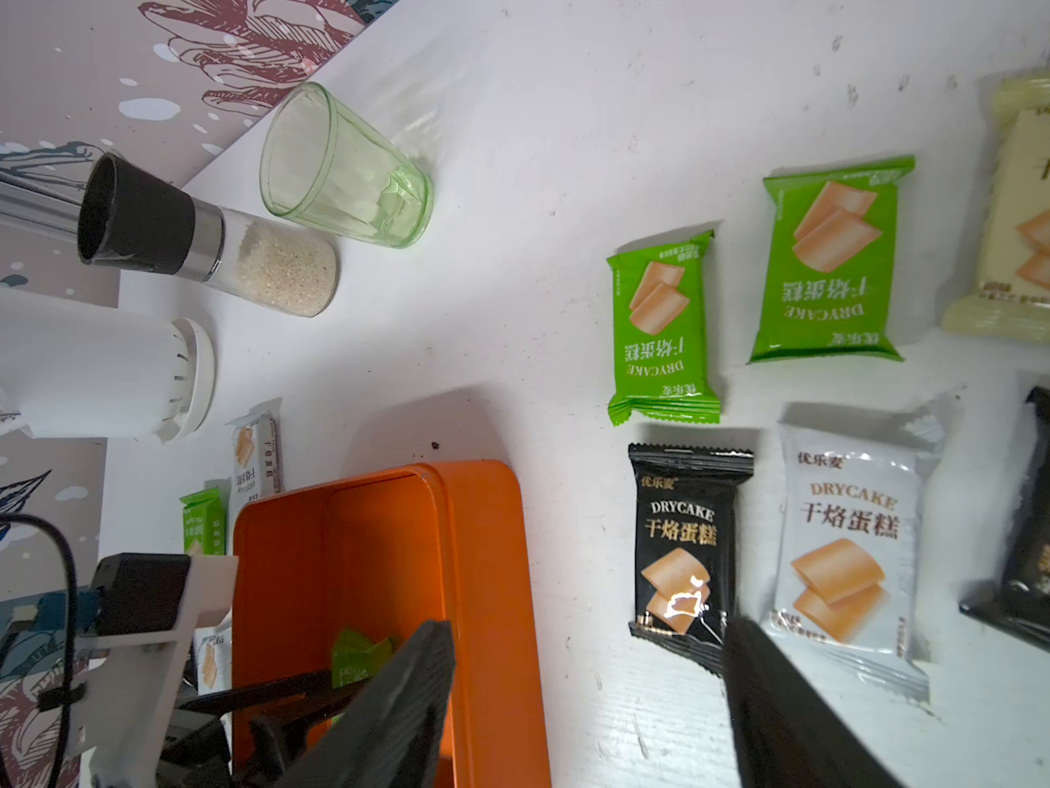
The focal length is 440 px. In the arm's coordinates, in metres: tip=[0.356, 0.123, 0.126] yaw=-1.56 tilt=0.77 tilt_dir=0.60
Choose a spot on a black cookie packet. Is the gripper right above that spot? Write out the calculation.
Black cookie packet: pixel (688, 480)
Spot straight below the gripper: (700, 557)
Gap right in the picture ≈ -0.004 m
Gap up in the picture ≈ 0.029 m
Picture right, in the arm's axes = (cos(yaw), sin(yaw)) = (cos(-1.56), sin(-1.56)) = (0.011, -1.000)
Picture up, in the arm's axes = (-sin(yaw), cos(yaw)) = (1.000, 0.011)
Move = gap right * picture right + gap up * picture up = -0.004 * (0.011, -1.000) + 0.029 * (1.000, 0.011) = (0.029, 0.004) m
Target = tip + move = (0.356, 0.123) + (0.029, 0.004) = (0.385, 0.127) m
Distance to move = sqrt(0.029^2 + 0.004^2) = 0.029 m
Lined up (within 0.02 m)? 0.029 >= 0.02, so no
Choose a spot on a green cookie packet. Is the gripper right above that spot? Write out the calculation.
Green cookie packet: pixel (833, 247)
Spot straight below the gripper: (700, 557)
Gap right in the picture ≈ 0.056 m
Gap up in the picture ≈ 0.113 m
Picture right, in the arm's axes = (cos(yaw), sin(yaw)) = (cos(-1.56), sin(-1.56)) = (0.011, -1.000)
Picture up, in the arm's axes = (-sin(yaw), cos(yaw)) = (1.000, 0.011)
Move = gap right * picture right + gap up * picture up = 0.056 * (0.011, -1.000) + 0.113 * (1.000, 0.011) = (0.114, -0.055) m
Target = tip + move = (0.356, 0.123) + (0.114, -0.055) = (0.470, 0.068) m
Distance to move = sqrt(0.114^2 + (-0.055)^2) = 0.127 m
Lined up (within 0.02 m)? 0.127 >= 0.02, so no
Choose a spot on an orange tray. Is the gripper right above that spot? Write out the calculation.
Orange tray: pixel (395, 548)
Spot straight below the gripper: (700, 557)
Gap right in the picture ≈ -0.201 m
Gap up in the picture ≈ -0.016 m (measured in the arm's xy plane; from this camera angle, the point appears above the landing spot)
Picture right, in the arm's axes = (cos(yaw), sin(yaw)) = (cos(-1.56), sin(-1.56)) = (0.011, -1.000)
Picture up, in the arm's axes = (-sin(yaw), cos(yaw)) = (1.000, 0.011)
Move = gap right * picture right + gap up * picture up = -0.201 * (0.011, -1.000) + (-0.016) * (1.000, 0.011) = (-0.018, 0.201) m
Target = tip + move = (0.356, 0.123) + (-0.018, 0.201) = (0.338, 0.324) m
Distance to move = sqrt((-0.018)^2 + 0.201^2) = 0.202 m
Lined up (within 0.02 m)? 0.202 >= 0.02, so no
